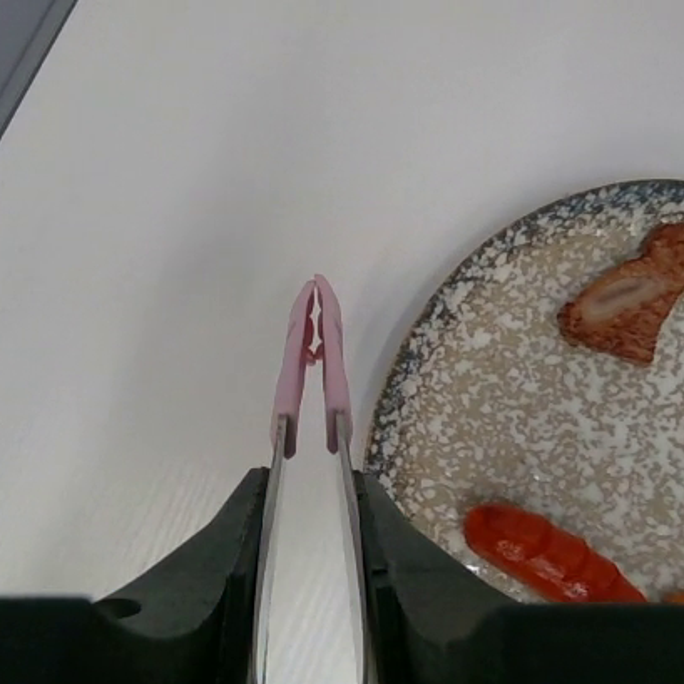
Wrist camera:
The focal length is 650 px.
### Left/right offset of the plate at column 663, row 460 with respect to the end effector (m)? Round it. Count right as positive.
0.15

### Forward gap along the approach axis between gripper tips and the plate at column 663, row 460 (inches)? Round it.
3

